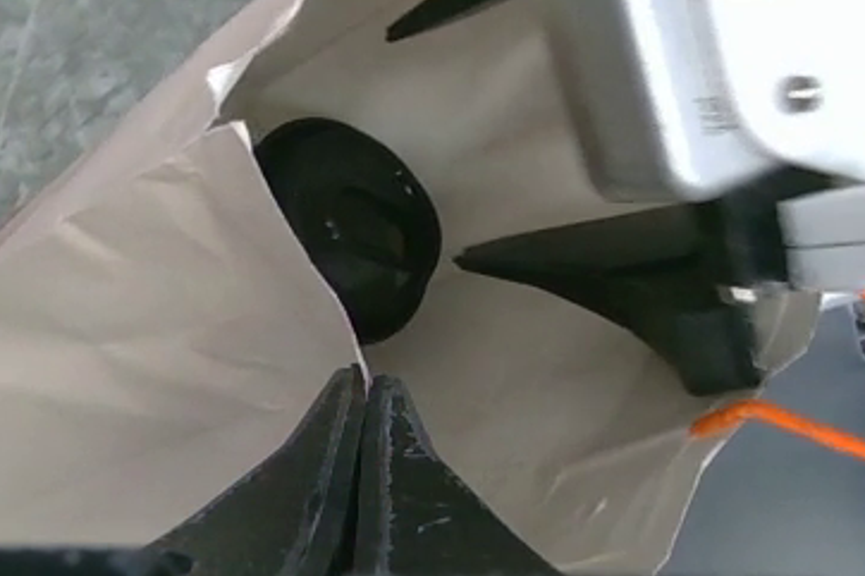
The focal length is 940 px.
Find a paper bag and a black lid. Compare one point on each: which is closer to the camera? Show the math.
Paper bag: pixel (103, 364), depth: about 18.2 cm
Black lid: pixel (352, 201), depth: about 35.2 cm
Compare the depths: 18.2 < 35.2
Closer to the camera: paper bag
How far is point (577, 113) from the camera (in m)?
0.151
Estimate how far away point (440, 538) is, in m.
0.082
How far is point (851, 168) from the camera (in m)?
0.135
